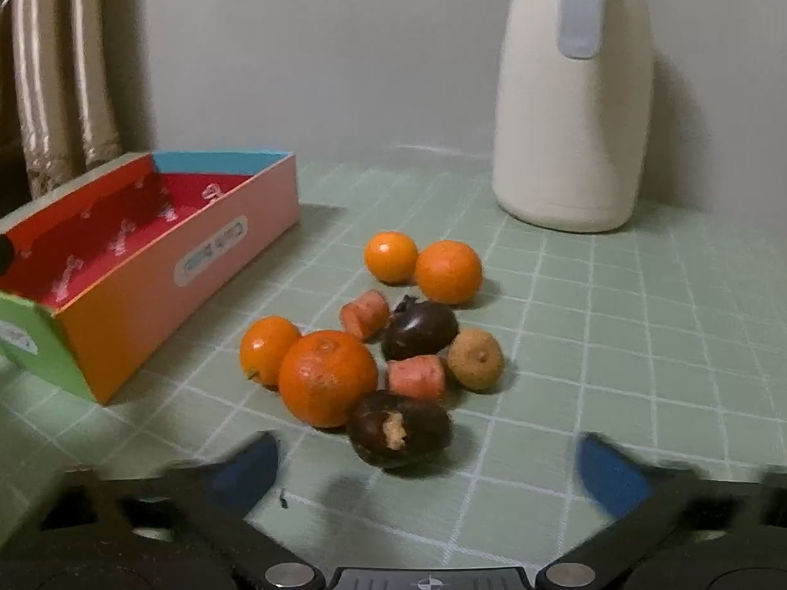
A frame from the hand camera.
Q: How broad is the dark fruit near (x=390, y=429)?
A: approx. 2.7 centimeters
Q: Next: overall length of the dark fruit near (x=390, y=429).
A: approx. 3.8 centimeters
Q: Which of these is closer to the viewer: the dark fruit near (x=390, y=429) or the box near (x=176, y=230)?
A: the dark fruit
